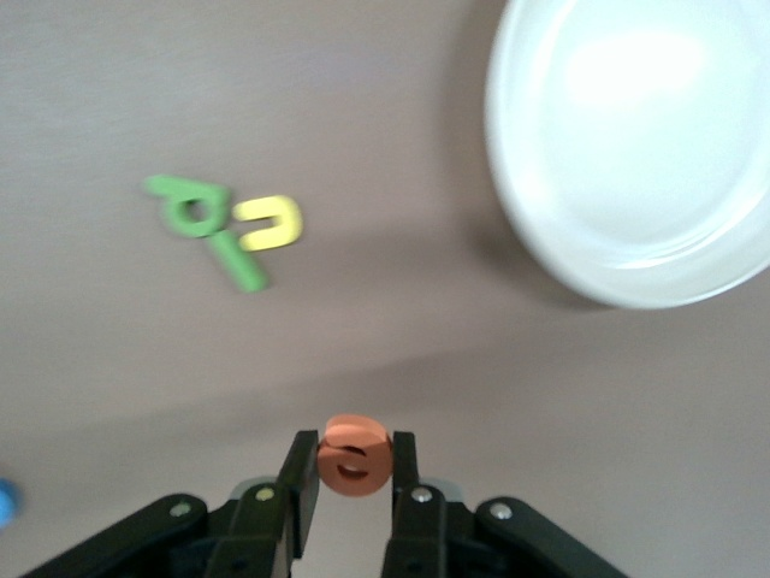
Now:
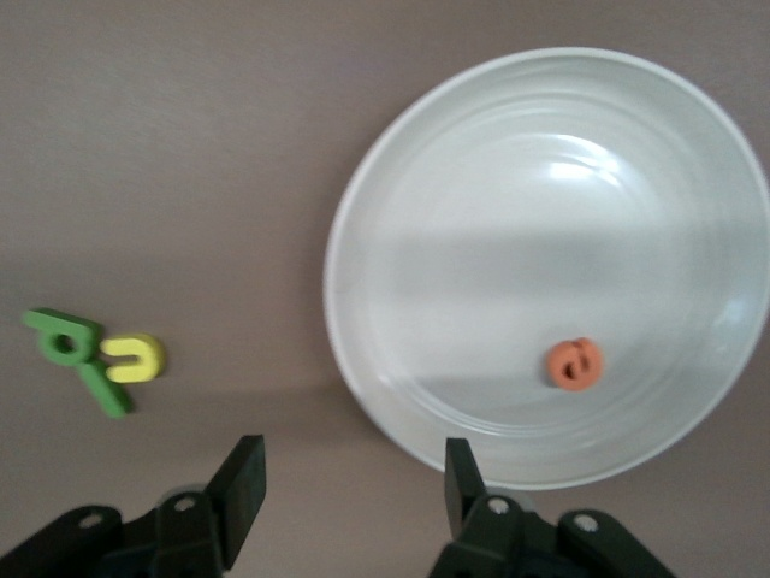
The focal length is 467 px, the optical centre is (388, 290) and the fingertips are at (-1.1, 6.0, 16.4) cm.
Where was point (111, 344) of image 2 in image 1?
[245, 207]
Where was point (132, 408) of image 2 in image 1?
[267, 280]
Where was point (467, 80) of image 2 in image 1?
out of view
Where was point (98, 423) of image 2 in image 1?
[232, 299]
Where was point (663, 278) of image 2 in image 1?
out of view
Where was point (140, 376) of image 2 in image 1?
[280, 239]
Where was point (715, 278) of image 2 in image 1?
out of view
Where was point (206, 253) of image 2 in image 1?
[342, 96]
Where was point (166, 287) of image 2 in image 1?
[301, 138]
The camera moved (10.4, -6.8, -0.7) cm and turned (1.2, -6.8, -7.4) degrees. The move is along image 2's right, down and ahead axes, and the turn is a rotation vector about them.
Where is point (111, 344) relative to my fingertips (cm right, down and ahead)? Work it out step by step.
Match in image 1: (245, 207)
Lens distortion: small
With the camera's turn undone = (245, 207) rotated by (-1.2, 6.8, 7.4) degrees = (315, 205)
Parallax in x = 315 − 111 = 204 px
Pixels from centre = 315 − 388 = -73 px
Depth = (focal length × move right − pixels from centre × move ahead) / parallax = (467 × 10.4 − (-73) × (-0.7)) / 204 = (4856.8 − 51.1) / 204 = 4805.7 / 204 = 23.6 cm
Right of the camera = (x − centre x) × depth / focal length = (111 − 388) × 23.6 / 467 = -14.0 cm
Down from the camera = (y − centre y) × depth / focal length = (344 − 290) × 23.6 / 467 = 2.7 cm
From the fingertips = (right, down, depth) − fingertips = (-14.0, 2.7, 23.6) − (-1.1, 6.0, 16.4) = (-12.9, -3.3, 7.2) cm
If I closed now, would that point be between the fingertips? no
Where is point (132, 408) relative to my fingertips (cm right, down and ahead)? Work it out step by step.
Match in image 1: (267, 280)
Lens distortion: small
With the camera's turn undone = (267, 280) rotated by (-1.2, 6.8, 7.4) degrees = (326, 278)
Parallax in x = 326 − 132 = 194 px
Pixels from centre = 326 − 388 = -62 px
Depth = (focal length × move right − pixels from centre × move ahead) / parallax = (467 × 10.4 − (-62) × (-0.7)) / 194 = (4856.8 − 43.4) / 194 = 4813.4 / 194 = 24.8 cm
Right of the camera = (x − centre x) × depth / focal length = (132 − 388) × 24.8 / 467 = -13.6 cm
Down from the camera = (y − centre y) × depth / focal length = (408 − 290) × 24.8 / 467 = 6.3 cm
From the fingertips = (right, down, depth) − fingertips = (-13.6, 6.3, 24.8) − (-1.1, 6.0, 16.4) = (-12.5, 0.3, 8.4) cm
If I closed now, would that point be between the fingertips? no
